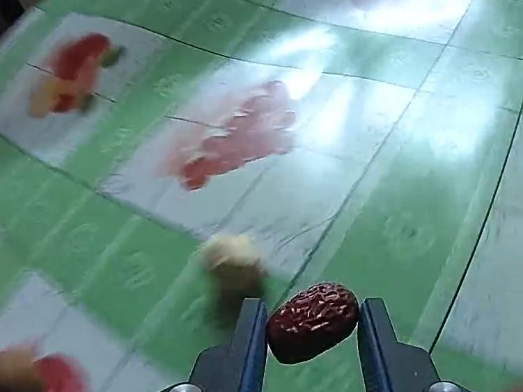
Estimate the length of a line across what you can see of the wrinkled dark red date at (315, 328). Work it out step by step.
Physical span ~ 1.7 cm
Endpoints: (296, 294), (327, 349)
Span in pixels = sqrt((327 - 296)**2 + (349 - 294)**2) = 63 px
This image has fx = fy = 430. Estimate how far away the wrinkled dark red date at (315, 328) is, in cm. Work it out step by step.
Distance from the camera = focal length * physical span / span in pixels = 430 * 1.7 / 63 = 11.6 cm
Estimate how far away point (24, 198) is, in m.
0.26
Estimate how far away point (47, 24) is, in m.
0.35
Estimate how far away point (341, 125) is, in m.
0.23
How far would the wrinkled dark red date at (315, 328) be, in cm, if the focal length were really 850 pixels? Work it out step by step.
Distance from the camera = focal length * physical span / span in pixels = 850 * 1.7 / 63 = 22.9 cm
